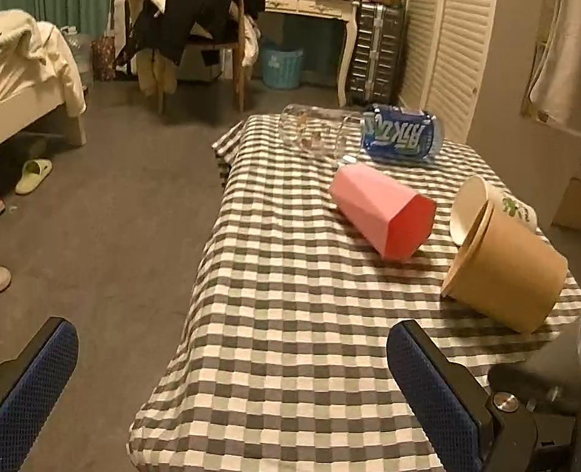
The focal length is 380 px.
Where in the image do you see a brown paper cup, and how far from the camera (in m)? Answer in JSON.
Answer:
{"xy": [506, 270], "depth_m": 0.246}

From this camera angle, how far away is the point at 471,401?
7.5cm

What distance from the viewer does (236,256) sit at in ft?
1.011

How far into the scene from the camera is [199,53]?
2171mm

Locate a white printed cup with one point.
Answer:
(482,196)

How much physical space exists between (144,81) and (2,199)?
3.595ft

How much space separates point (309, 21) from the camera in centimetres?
234.2

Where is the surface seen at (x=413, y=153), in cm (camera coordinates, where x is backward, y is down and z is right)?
(-49.8, -11.1, 17.3)

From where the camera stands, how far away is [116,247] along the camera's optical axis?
3.357ft

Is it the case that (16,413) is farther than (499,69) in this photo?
No

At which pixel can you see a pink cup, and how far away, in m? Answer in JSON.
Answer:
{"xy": [382, 212], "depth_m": 0.305}

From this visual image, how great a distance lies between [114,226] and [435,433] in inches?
46.40

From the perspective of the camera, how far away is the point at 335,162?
18.64 inches

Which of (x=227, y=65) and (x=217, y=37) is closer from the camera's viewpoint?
(x=217, y=37)

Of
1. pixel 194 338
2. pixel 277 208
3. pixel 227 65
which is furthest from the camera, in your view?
pixel 227 65

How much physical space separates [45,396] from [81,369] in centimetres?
77.2

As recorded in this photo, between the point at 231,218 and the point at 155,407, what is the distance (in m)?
0.185

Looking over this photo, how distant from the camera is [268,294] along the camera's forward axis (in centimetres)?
28.1

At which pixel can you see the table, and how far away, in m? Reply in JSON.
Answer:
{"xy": [281, 347], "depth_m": 0.244}

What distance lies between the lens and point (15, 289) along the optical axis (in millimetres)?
812

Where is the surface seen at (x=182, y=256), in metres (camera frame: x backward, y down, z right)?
(-1.043, 0.059, -0.306)
